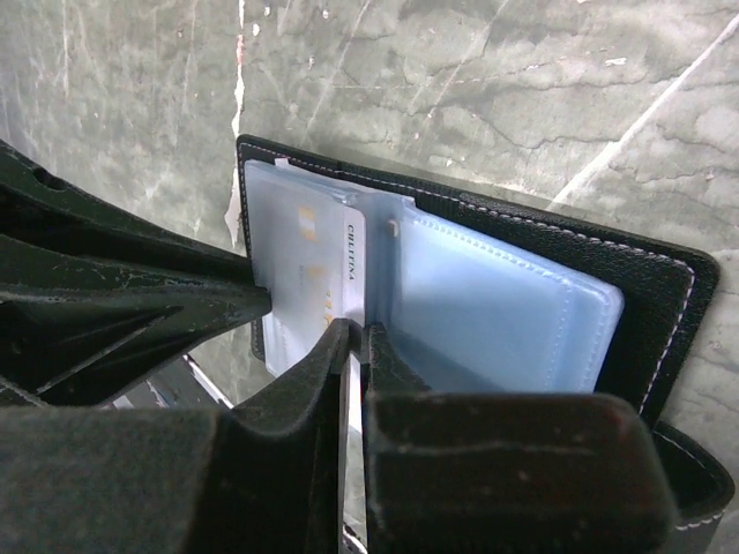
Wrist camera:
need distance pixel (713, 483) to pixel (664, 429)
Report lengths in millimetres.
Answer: 13 mm
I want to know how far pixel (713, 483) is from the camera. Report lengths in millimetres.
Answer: 96 mm
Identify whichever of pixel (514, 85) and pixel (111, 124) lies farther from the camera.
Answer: pixel (111, 124)
